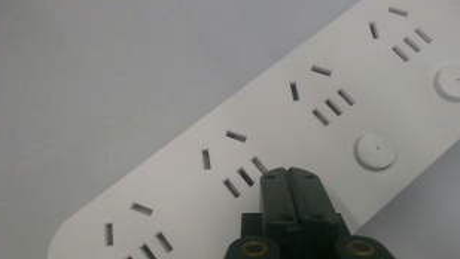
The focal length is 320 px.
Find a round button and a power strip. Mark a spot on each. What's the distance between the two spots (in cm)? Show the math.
Round button: at (375, 148), depth: about 11.4 cm
Power strip: at (359, 107), depth: about 12.0 cm
Offset across the image: about 1.6 cm
Depth offset = 12.0 - 11.4 = 0.6 cm
Total distance = sqrt(offset across the image^2 + depth offset^2) = sqrt(1.6^2 + 0.6^2) = 1.7 cm
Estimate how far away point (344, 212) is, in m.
0.11
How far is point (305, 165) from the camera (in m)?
0.12
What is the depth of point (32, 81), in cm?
16.0
